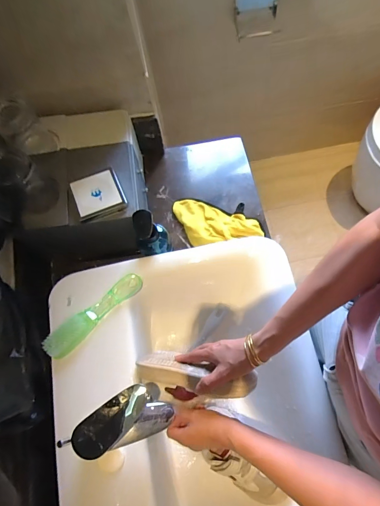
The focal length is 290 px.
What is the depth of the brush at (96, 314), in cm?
49.5
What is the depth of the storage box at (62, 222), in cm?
60.9
